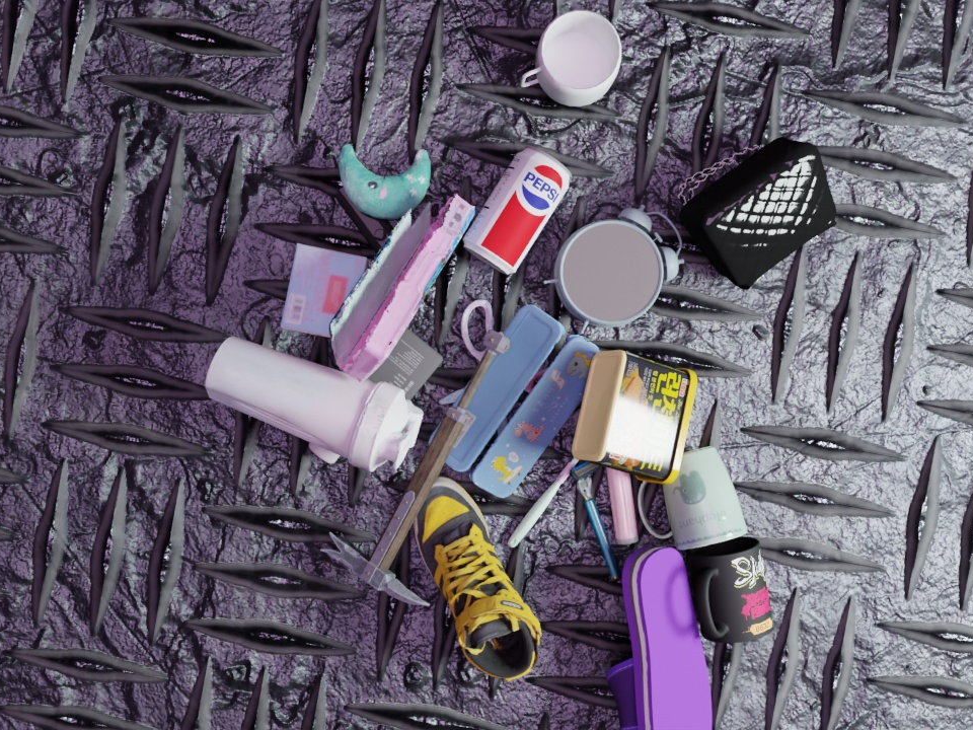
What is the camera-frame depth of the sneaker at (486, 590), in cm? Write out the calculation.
Edge pixels: (428, 495), (523, 677)
Actual span across the view: about 22.6 cm
Span in pixels = sqrt((523 - 428)^2 + (677 - 495)^2) = 205 px
Focal length: about 930 px
Depth = focal length * actual span / span in pixels = 930 * 22.6 / 205 = 102.5 cm
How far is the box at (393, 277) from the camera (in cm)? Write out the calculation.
Edge pixels: (457, 194), (340, 370)
Actual span across the view: about 22.2 cm
Span in pixels = sqrt((457 - 340)^2 + (370 - 194)^2) = 211 px
Depth = focal length * actual span / span in pixels = 930 * 22.2 / 211 = 97.8 cm
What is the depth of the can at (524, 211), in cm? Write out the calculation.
Edge pixels: (551, 155), (484, 261)
Actual span across the view: about 14.1 cm
Span in pixels = sqrt((551 - 484)^2 + (261 - 155)^2) = 125 px
Depth = focal length * actual span / span in pixels = 930 * 14.1 / 125 = 104.9 cm
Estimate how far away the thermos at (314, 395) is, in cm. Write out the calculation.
Edge pixels: (205, 376), (416, 441)
Actual span across the view: about 23.4 cm
Span in pixels = sqrt((416 - 205)^2 + (441 - 376)^2) = 221 px
Depth = focal length * actual span / span in pixels = 930 * 23.4 / 221 = 98.5 cm
